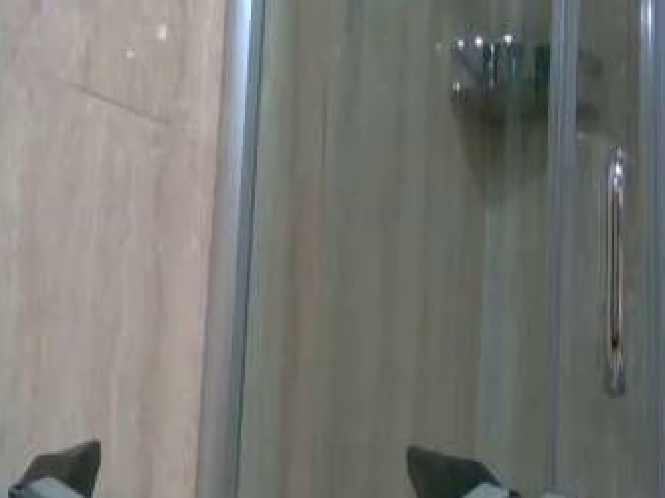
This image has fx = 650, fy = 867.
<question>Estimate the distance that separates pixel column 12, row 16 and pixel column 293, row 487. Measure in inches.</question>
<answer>About 18.5 in.</answer>
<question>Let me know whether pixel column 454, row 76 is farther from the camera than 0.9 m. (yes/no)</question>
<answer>No.</answer>
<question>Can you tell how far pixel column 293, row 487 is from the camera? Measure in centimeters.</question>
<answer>About 71.9 cm.</answer>
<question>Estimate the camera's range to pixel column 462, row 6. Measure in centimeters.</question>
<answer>About 68.0 cm.</answer>
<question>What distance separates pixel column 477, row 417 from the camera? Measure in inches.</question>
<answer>About 24.5 in.</answer>
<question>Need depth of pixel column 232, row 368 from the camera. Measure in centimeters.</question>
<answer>About 75.4 cm.</answer>
